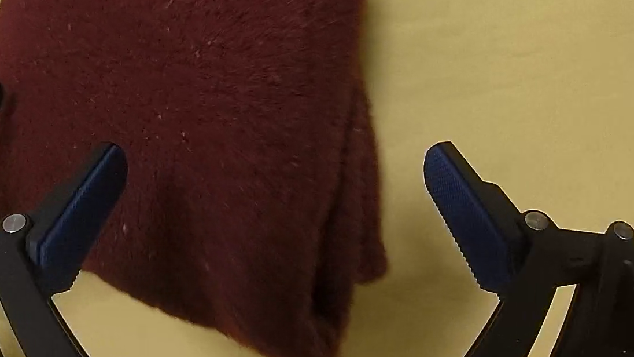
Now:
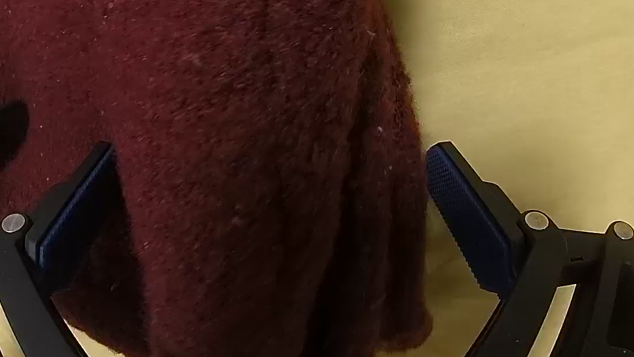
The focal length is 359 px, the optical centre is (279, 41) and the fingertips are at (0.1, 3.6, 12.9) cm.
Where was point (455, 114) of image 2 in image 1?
[398, 130]
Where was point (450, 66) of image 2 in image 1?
[396, 101]
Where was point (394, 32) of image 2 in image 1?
[361, 77]
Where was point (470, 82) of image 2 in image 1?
[408, 111]
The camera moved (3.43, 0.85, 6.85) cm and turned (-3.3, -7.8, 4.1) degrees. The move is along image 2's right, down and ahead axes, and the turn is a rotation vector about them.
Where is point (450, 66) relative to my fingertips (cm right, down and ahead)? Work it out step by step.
Same point in image 1: (396, 101)
Lens distortion: too large to triangulate
Depth ≈ 11.6 cm
Right of the camera ≈ 6.0 cm
Down from the camera ≈ 0.9 cm
From the fingertips = (right, down, depth) - fingertips = (6.0, 0.9, 11.6) - (0.1, 3.6, 12.9) = (5.9, -2.7, -1.3) cm
Between the fingers? no
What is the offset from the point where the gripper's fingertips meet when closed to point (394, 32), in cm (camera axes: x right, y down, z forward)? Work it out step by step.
Same point in image 1: (361, 77)
Lens distortion: small
With the camera's turn undone = (361, 77) rotated by (3.3, 7.8, -4.1) degrees = (416, 49)
Parallax in x = 416 - 394 = 22 px
Pixels from centre = 416 - 279 = 137 px
Depth = (focal length * move right - pixels from centre * move ahead) / parallax = (359 * 3.43 - 137 * 6.85) / 22 = (1231.37 - 938.45) / 22 = 292.92 / 22 = 13.3 cm
Right of the camera ≈ 4.4 cm
Down from the camera ≈ -0.4 cm
From the fingertips = (right, down, depth) - fingertips = (4.4, -0.4, 13.3) - (0.1, 3.6, 12.9) = (4.3, -4.0, 0.4) cm
Between the fingers? no
